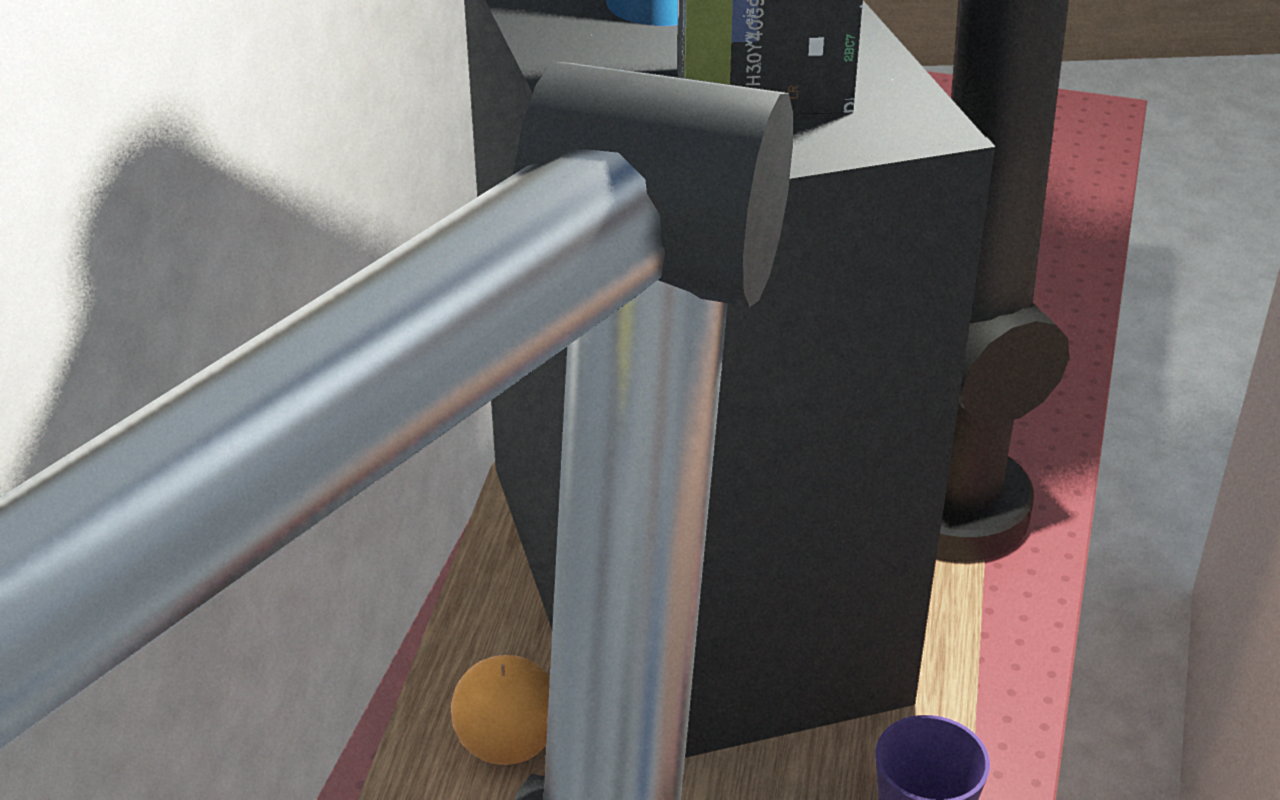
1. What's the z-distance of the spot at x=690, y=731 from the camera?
~1.29 m
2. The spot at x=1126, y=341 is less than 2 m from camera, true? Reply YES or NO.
NO
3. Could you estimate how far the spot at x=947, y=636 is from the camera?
~1.40 m
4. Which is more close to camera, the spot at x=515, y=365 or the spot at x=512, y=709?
the spot at x=515, y=365
